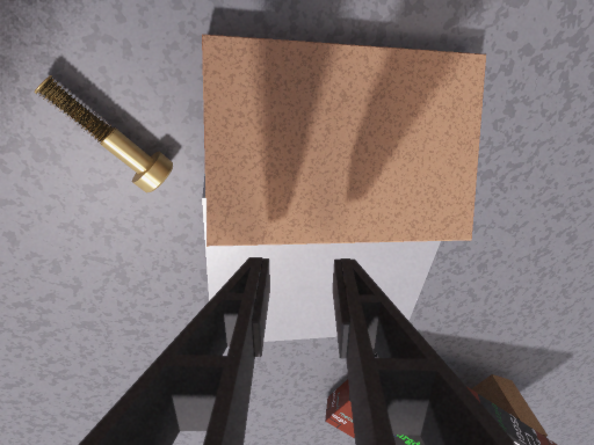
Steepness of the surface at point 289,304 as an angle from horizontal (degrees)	0
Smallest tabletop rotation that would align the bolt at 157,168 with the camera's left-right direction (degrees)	52
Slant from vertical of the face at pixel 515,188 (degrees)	90
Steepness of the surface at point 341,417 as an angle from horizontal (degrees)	22
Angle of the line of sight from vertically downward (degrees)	37
